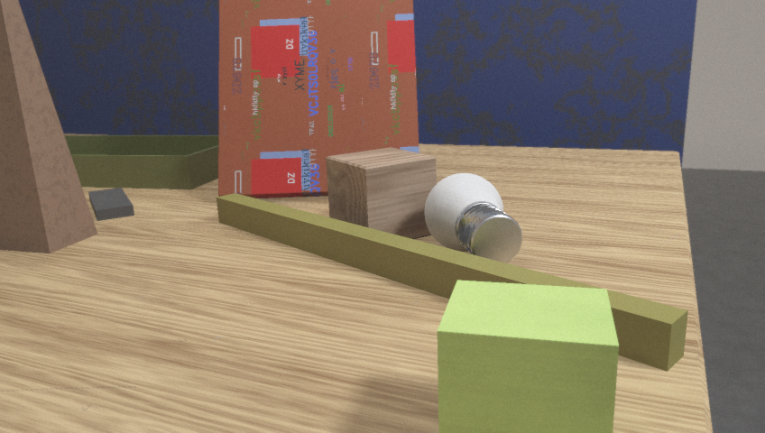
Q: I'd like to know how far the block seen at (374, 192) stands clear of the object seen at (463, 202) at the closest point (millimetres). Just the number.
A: 10
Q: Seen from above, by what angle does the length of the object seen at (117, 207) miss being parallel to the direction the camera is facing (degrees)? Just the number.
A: 28
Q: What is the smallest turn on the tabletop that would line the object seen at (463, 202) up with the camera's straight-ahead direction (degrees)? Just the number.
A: 9
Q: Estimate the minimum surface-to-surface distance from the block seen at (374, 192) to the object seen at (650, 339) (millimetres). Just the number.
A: 10
